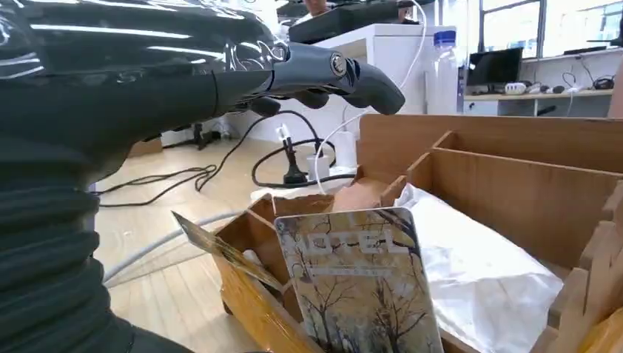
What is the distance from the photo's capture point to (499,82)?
2.028m

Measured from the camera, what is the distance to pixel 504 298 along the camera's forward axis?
0.390 ft

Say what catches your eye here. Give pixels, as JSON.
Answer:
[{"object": "card", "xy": [361, 283]}]

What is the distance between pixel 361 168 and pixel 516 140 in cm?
13.8

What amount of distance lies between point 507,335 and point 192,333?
0.692 feet

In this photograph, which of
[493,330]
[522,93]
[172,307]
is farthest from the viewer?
[522,93]

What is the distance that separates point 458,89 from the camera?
464mm

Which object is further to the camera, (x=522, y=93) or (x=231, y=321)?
(x=522, y=93)

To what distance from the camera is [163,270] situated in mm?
332

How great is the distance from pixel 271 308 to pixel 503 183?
13.5 cm

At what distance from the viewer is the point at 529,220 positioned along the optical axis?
15.8 cm

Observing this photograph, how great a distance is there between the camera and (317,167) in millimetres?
476

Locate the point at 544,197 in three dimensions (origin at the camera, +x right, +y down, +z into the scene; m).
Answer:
(0.113, 0.010, 0.149)

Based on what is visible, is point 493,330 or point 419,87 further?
point 419,87

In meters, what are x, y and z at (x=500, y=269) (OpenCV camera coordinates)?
(0.075, 0.037, 0.124)

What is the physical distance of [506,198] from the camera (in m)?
0.165

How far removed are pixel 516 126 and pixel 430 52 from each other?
35.6 centimetres

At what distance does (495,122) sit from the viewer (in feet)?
0.608
